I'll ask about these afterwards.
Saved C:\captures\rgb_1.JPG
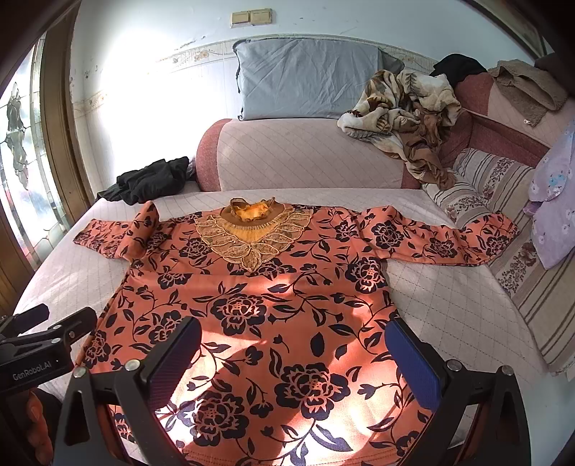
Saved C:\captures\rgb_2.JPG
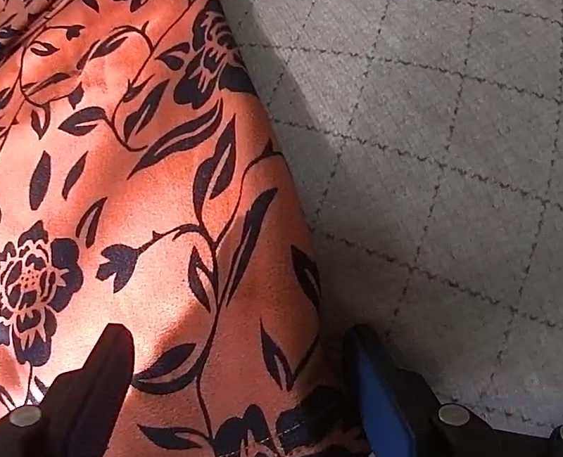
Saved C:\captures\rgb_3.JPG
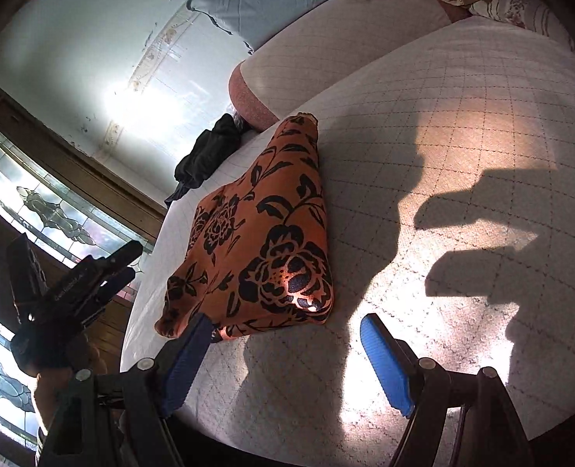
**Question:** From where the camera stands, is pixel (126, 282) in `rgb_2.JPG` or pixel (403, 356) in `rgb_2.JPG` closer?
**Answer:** pixel (403, 356) in `rgb_2.JPG`

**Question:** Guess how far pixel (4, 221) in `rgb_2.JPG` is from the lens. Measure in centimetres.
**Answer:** 20.7

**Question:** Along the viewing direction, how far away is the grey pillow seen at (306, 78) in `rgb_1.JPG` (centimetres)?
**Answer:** 62.2

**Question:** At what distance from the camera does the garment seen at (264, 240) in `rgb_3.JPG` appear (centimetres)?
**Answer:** 18.2

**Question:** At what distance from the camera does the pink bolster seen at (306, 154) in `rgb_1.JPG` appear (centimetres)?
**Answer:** 64.8

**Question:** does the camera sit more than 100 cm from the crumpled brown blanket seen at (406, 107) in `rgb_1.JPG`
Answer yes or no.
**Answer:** no

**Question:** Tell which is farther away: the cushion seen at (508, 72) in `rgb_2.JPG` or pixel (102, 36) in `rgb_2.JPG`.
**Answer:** pixel (102, 36) in `rgb_2.JPG`

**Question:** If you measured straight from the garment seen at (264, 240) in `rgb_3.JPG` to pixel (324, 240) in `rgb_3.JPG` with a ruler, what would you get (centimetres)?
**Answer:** 4.6

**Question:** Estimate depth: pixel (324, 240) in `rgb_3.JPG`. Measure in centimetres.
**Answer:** 18.4

